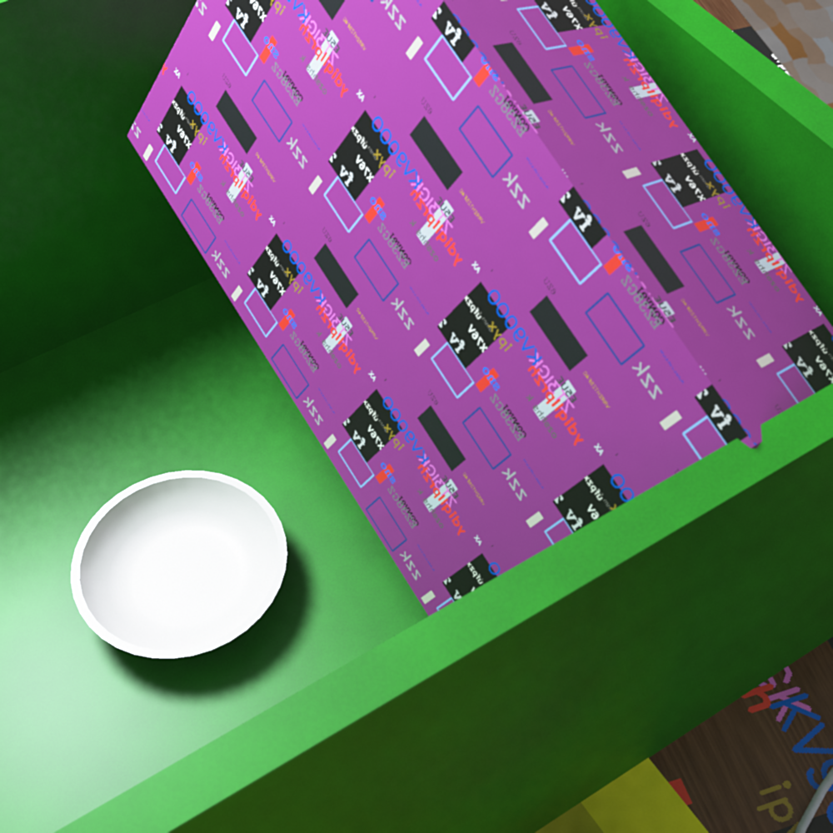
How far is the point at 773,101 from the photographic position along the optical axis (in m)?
0.39

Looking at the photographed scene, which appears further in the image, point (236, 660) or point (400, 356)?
point (236, 660)

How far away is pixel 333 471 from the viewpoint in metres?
0.51

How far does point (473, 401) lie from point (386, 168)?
73 millimetres

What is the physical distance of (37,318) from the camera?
21.00 inches

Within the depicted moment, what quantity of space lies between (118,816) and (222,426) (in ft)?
0.92

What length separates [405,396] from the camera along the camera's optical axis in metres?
0.39

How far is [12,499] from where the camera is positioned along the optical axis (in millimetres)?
504

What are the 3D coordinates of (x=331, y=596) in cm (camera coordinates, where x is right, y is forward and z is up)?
(-3.2, 47.5, -6.8)

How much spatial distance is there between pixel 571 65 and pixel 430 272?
71mm

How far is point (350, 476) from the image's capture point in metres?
0.42

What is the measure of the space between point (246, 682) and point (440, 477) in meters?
0.12

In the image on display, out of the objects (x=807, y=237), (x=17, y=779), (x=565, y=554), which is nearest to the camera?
(x=565, y=554)

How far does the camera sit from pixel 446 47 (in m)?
0.34

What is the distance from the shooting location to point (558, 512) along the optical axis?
1.183 feet

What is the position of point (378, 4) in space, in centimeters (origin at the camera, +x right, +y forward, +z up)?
(-1.1, 34.9, 11.5)

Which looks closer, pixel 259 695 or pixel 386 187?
pixel 386 187
